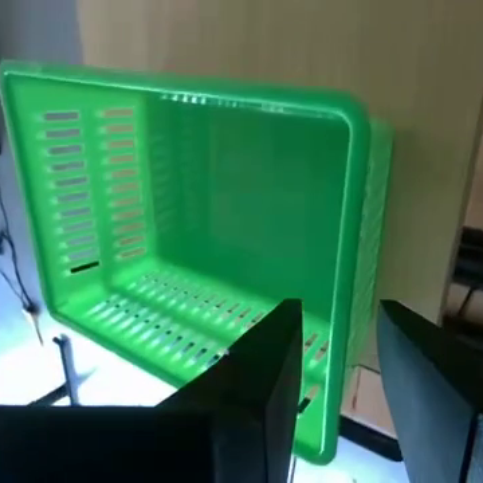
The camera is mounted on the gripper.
- gripper advance to level with the green basket at pixel (197, 228) (cm): 11
- sideways offset of the green basket at pixel (197, 228) from fingertips (cm): 7 left
